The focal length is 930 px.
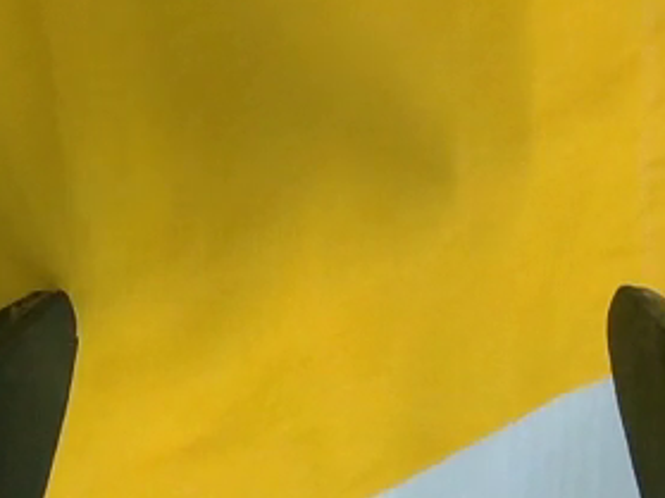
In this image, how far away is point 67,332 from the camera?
148 millimetres

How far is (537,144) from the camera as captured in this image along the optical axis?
0.184 metres

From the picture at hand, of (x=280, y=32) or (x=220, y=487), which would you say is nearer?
(x=280, y=32)

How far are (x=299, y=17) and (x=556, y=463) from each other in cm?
16.3

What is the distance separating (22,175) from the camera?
139 millimetres

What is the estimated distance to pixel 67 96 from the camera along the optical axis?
13.5 centimetres

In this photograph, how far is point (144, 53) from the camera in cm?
13.6

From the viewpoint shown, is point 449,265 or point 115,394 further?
point 449,265

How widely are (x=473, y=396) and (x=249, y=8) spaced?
0.119 metres

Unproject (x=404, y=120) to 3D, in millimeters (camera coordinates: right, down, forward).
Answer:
(13, -23, 165)

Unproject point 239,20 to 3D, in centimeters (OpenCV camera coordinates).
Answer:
(-1.4, -3.5, 14.0)

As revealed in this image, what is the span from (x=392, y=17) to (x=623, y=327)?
61 mm

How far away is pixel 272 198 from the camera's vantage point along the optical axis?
0.162 metres

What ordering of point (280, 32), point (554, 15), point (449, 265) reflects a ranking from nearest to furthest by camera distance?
point (280, 32)
point (554, 15)
point (449, 265)

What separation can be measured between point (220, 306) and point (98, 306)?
0.90 inches

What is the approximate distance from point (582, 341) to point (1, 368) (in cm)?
15.1

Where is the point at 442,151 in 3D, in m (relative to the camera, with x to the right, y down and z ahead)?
(0.020, -0.018, 0.173)

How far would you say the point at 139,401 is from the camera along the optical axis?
0.176 meters

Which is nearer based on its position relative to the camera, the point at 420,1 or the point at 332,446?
the point at 420,1

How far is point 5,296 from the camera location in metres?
0.150

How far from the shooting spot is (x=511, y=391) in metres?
0.229

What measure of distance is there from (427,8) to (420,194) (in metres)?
0.038

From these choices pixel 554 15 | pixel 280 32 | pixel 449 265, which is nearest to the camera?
pixel 280 32
